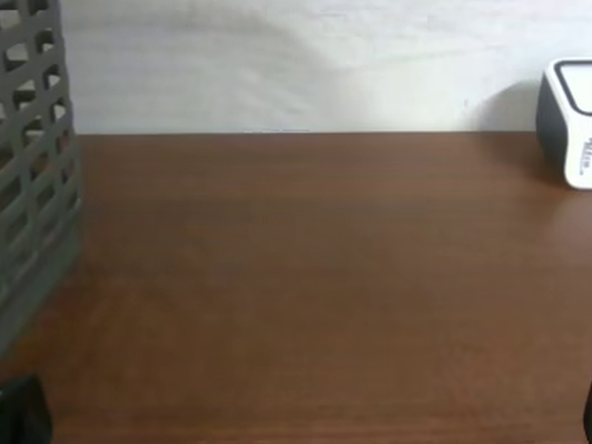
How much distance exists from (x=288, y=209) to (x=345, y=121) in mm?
183

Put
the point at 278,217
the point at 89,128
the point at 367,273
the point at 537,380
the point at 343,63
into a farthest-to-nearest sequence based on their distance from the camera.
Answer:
the point at 89,128 > the point at 343,63 > the point at 278,217 > the point at 367,273 > the point at 537,380

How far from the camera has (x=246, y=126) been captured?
63.7 cm

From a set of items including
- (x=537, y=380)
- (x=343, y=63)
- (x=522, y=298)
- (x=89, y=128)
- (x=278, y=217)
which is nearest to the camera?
(x=537, y=380)

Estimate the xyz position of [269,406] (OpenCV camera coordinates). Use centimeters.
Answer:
(-1.4, 10.2, 30.8)

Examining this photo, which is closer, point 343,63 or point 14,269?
point 14,269

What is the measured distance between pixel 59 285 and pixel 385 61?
15.33 inches

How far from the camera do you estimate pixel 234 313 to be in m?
0.37

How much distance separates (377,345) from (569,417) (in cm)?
11.4

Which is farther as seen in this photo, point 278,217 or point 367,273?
point 278,217

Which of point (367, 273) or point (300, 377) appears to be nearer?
point (300, 377)

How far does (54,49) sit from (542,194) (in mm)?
412

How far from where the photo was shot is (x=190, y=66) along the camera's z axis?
0.60 meters

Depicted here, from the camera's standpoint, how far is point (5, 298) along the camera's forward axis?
1.028 ft

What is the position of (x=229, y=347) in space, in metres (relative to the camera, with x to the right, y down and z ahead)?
(-0.041, 0.078, 0.347)

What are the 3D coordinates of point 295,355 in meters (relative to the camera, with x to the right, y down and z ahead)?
(0.000, 0.082, 0.339)

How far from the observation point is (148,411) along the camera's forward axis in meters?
0.31

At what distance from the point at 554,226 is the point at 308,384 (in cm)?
25.9

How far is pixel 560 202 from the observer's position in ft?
1.56

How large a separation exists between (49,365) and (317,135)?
37.8cm

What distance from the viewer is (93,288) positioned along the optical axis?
1.318ft

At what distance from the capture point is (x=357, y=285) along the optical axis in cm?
39.2

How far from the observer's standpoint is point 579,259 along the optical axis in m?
0.41
